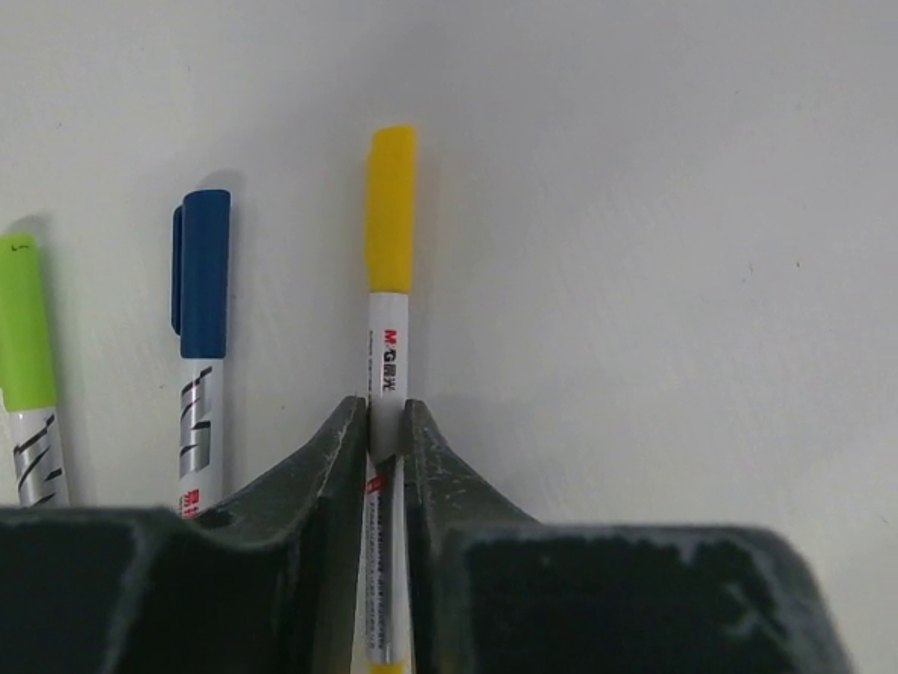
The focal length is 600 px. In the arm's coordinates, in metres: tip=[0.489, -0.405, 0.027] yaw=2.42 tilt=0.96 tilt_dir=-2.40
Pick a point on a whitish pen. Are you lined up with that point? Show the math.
Whitish pen: at (386, 354)
Going straight down, the gripper lands at: (410, 414)
Error right in the picture ≈ -0.007 m
Error up in the picture ≈ 0.015 m
Picture right, in the arm's axes = (cos(yaw), sin(yaw)) = (cos(2.42), sin(2.42)) = (-0.751, 0.661)
Picture up, in the arm's axes = (-sin(yaw), cos(yaw)) = (-0.661, -0.751)
Move = error right × picture right + error up × picture up = -0.007 × (-0.751, 0.661) + 0.015 × (-0.661, -0.751) = (-0.005, -0.016) m
Target = tip + move = (0.489, -0.405) + (-0.005, -0.016) = (0.484, -0.421) m
Length of the move = √((-0.005)² + (-0.016)²) = 0.017 m
Lined up (within 0.02 m)? 0.017 < 0.02, so yes
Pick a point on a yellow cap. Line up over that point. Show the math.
Yellow cap: at (390, 207)
Going straight down, the gripper lands at: (410, 414)
Error right in the picture ≈ -0.007 m
Error up in the picture ≈ 0.053 m
Picture right, in the arm's axes = (cos(yaw), sin(yaw)) = (cos(2.42), sin(2.42)) = (-0.751, 0.661)
Picture up, in the arm's axes = (-sin(yaw), cos(yaw)) = (-0.661, -0.751)
Move = error right × picture right + error up × picture up = -0.007 × (-0.751, 0.661) + 0.053 × (-0.661, -0.751) = (-0.030, -0.044) m
Target = tip + move = (0.489, -0.405) + (-0.030, -0.044) = (0.459, -0.449) m
Length of the move = √((-0.030)² + (-0.044)²) = 0.053 m
Lined up before the move (within 0.02 m)? 0.053 ≥ 0.02, so no
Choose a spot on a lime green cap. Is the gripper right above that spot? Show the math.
Lime green cap: at (18, 322)
Going straight down, the gripper lands at: (410, 414)
Error right in the picture ≈ -0.096 m
Error up in the picture ≈ 0.022 m
Picture right, in the arm's axes = (cos(yaw), sin(yaw)) = (cos(2.42), sin(2.42)) = (-0.751, 0.661)
Picture up, in the arm's axes = (-sin(yaw), cos(yaw)) = (-0.661, -0.751)
Move = error right × picture right + error up × picture up = -0.096 × (-0.751, 0.661) + 0.022 × (-0.661, -0.751) = (0.058, -0.080) m
Target = tip + move = (0.489, -0.405) + (0.058, -0.080) = (0.547, -0.485) m
Length of the move = √(0.058² + (-0.080)²) = 0.099 m
Lined up (within 0.02 m)? 0.099 ≥ 0.02, so no
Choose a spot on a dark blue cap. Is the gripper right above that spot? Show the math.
Dark blue cap: at (204, 269)
Going straight down, the gripper lands at: (410, 414)
Error right in the picture ≈ -0.053 m
Error up in the picture ≈ 0.036 m
Picture right, in the arm's axes = (cos(yaw), sin(yaw)) = (cos(2.42), sin(2.42)) = (-0.751, 0.661)
Picture up, in the arm's axes = (-sin(yaw), cos(yaw)) = (-0.661, -0.751)
Move = error right × picture right + error up × picture up = -0.053 × (-0.751, 0.661) + 0.036 × (-0.661, -0.751) = (0.016, -0.062) m
Target = tip + move = (0.489, -0.405) + (0.016, -0.062) = (0.505, -0.467) m
Length of the move = √(0.016² + (-0.062)²) = 0.064 m
Lined up (within 0.02 m)? 0.064 ≥ 0.02, so no
